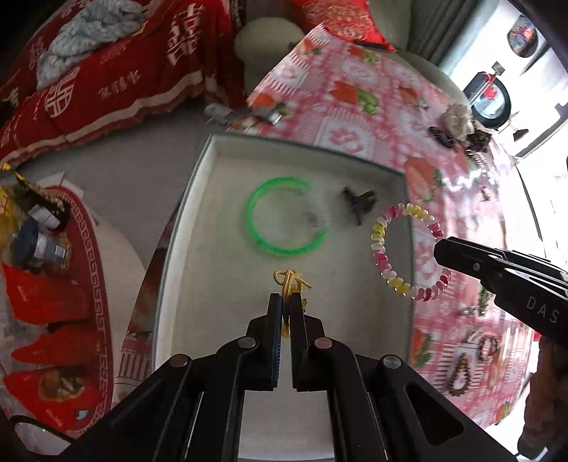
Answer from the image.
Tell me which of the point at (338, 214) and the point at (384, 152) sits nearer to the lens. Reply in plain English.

The point at (338, 214) is closer.

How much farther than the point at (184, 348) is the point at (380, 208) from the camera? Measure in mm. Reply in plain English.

64 millimetres, approximately.

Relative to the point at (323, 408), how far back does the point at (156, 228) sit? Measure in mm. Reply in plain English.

The gap is 560 millimetres.

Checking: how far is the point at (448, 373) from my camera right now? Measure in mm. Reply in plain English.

187 millimetres from the camera.

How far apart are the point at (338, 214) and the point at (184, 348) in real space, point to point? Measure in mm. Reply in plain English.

Just about 192 millimetres.

